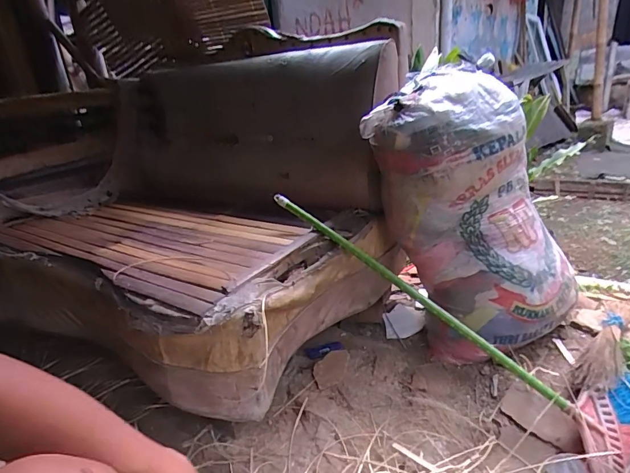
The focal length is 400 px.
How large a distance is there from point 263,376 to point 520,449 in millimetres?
510

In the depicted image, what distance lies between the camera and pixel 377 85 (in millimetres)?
1086

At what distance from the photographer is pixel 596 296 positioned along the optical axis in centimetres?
140.9

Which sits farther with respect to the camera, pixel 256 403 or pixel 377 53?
pixel 377 53

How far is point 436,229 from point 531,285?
253mm

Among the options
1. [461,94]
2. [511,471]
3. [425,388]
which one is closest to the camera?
[511,471]

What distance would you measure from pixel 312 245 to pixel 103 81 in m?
1.088

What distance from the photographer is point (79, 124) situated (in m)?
1.468

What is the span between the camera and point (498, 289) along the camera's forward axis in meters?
0.921

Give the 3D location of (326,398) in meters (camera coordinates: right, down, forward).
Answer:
(0.027, 0.375, 0.927)

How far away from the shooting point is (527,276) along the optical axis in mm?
925

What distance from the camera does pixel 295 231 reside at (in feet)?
3.317

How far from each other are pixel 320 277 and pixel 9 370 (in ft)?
1.968

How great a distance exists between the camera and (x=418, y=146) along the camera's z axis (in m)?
0.829

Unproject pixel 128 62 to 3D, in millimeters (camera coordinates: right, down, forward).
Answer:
(-775, -723, 1660)

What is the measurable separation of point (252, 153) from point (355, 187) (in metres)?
0.367

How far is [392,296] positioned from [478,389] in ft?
1.534

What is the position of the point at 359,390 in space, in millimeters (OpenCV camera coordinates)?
(103, 360, 934)

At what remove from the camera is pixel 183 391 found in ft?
2.496

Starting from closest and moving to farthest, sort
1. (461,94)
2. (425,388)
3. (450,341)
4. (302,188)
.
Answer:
(461,94), (425,388), (450,341), (302,188)

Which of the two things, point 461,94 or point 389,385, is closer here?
point 461,94

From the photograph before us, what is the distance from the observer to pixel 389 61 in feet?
3.397

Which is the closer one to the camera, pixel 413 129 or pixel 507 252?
pixel 413 129
